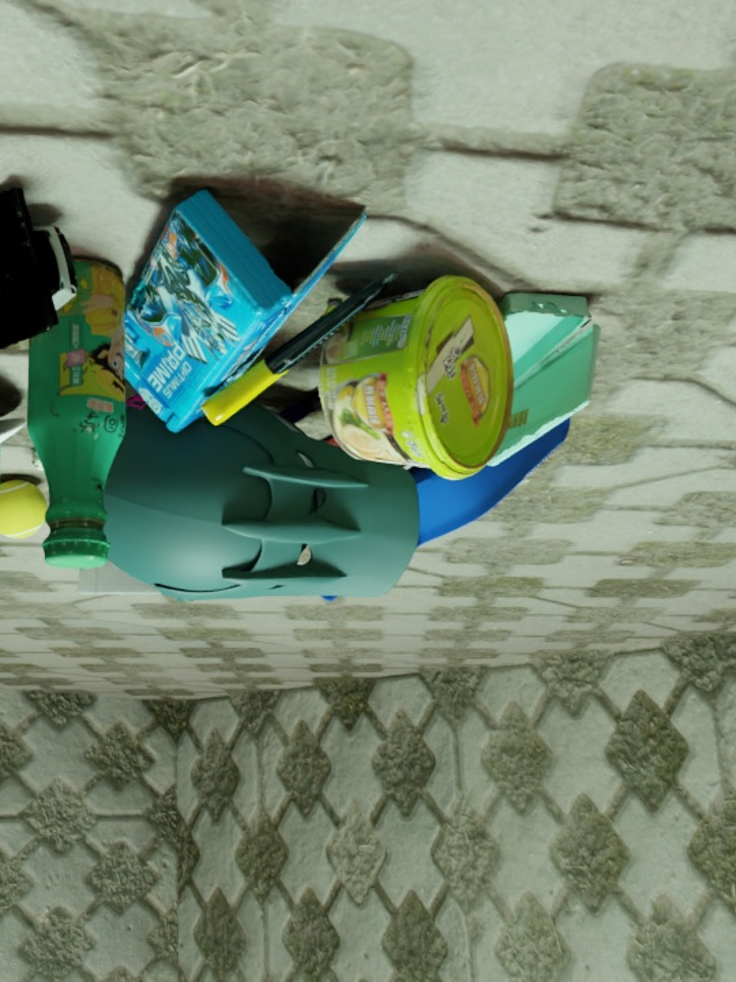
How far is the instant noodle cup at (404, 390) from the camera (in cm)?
92.3
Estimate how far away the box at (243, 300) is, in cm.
89.0
